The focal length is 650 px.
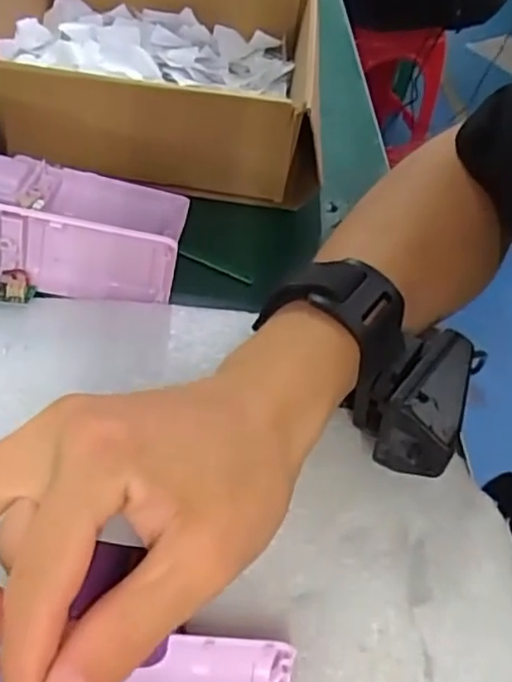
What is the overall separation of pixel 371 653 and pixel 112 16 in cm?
44.1

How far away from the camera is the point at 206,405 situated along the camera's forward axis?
0.221 m

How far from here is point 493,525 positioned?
275 mm

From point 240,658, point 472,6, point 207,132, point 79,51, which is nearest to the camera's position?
point 240,658

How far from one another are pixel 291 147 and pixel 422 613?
9.38 inches

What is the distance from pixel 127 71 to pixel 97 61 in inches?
1.06

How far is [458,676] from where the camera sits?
0.241m

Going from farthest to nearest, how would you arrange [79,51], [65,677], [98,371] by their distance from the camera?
[79,51] → [98,371] → [65,677]

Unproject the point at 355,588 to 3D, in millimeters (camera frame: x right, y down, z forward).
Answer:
(37, 90, 255)

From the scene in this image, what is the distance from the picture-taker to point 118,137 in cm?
35.8

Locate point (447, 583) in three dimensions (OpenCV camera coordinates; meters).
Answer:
(0.072, 0.089, 0.259)

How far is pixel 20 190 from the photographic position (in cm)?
33.6

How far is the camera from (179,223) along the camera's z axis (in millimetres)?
369

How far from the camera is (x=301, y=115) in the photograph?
34.0 cm

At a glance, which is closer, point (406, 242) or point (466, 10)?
point (406, 242)

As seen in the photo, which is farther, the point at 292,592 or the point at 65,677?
the point at 292,592

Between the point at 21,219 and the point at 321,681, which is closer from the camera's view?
the point at 321,681

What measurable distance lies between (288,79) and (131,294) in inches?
8.90

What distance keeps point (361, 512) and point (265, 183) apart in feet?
0.653

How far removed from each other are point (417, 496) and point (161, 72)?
0.333 meters

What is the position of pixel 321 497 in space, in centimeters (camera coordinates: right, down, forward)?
(2.6, 6.2, 27.5)

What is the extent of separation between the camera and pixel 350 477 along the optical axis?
282 millimetres

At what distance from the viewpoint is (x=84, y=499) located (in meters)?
0.185
